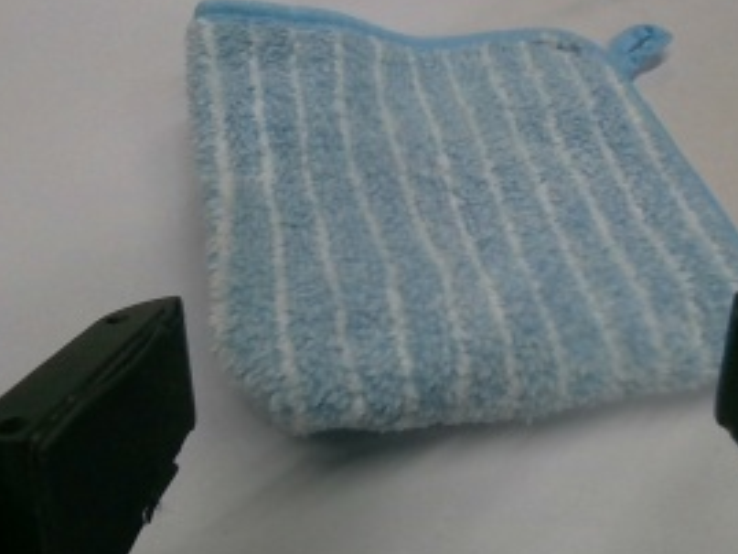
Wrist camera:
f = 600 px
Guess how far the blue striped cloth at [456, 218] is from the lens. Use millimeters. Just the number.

165

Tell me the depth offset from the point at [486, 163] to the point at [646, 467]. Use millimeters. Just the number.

-31

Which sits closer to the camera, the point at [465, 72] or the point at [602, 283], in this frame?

point at [602, 283]

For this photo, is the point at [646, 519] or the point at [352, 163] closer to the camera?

point at [646, 519]

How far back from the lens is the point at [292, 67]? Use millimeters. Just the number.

182

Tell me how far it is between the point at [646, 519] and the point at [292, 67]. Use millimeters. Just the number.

158

